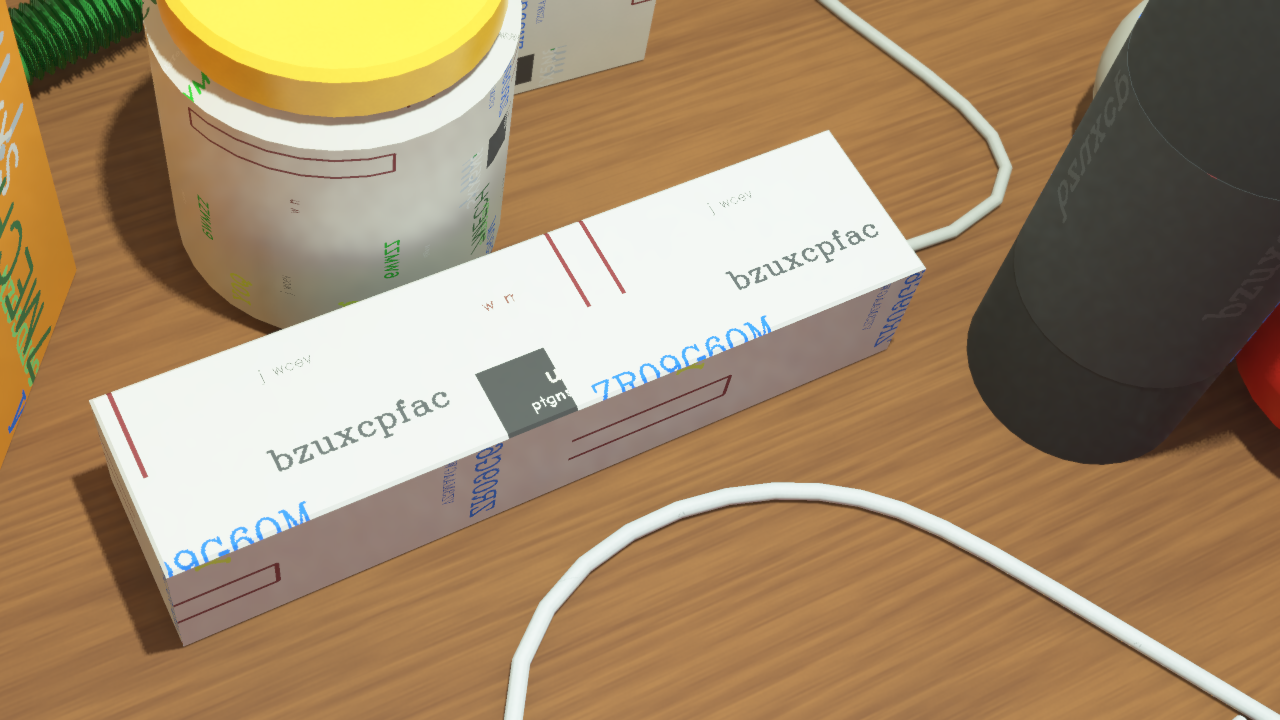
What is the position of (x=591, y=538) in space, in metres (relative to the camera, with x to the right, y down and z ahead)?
(-0.012, 0.043, 0.415)

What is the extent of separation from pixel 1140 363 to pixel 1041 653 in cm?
7.4

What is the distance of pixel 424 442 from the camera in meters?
0.38

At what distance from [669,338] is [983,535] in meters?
0.10

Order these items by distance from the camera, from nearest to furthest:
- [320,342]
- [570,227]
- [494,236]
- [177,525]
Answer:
[177,525]
[320,342]
[570,227]
[494,236]

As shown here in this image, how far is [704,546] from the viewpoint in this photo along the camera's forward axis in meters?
0.42

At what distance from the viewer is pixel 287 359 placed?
1.259ft

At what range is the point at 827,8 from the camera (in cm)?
51.2

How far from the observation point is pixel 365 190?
37.7 centimetres

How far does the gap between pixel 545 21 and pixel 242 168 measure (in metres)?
0.12

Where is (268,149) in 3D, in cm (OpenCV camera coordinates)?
(-7.8, -4.4, 36.5)

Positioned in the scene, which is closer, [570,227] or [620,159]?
[570,227]

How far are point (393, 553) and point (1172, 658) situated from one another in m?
0.19

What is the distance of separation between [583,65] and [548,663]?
174 millimetres

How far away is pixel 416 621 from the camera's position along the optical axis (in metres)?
0.40

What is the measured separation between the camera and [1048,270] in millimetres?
403

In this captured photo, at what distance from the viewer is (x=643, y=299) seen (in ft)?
1.33

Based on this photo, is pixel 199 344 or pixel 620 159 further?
pixel 620 159

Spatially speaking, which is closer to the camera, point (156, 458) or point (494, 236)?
point (156, 458)

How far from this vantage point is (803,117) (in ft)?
1.61

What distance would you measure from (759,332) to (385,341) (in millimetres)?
86

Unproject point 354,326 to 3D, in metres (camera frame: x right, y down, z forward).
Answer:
(-0.064, -0.008, 0.390)

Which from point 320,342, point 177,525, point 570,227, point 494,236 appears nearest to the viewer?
point 177,525
